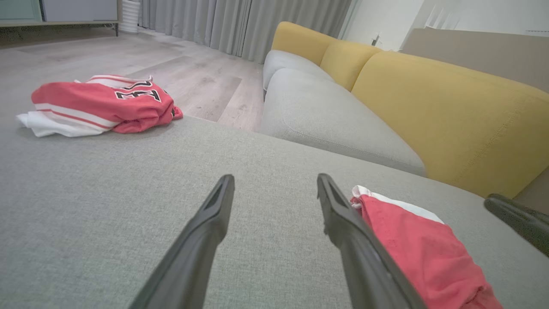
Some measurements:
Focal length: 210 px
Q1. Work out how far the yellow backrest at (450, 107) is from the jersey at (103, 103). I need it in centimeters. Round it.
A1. 102

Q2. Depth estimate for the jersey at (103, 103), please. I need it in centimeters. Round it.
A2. 28

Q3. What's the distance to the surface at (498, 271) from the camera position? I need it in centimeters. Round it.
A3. 29

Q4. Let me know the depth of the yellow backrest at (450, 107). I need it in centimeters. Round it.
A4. 76

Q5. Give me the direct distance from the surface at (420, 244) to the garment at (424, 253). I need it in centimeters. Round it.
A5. 1

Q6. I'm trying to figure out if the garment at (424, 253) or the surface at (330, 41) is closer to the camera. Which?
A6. garment at (424, 253)

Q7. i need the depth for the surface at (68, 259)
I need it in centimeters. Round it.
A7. 16

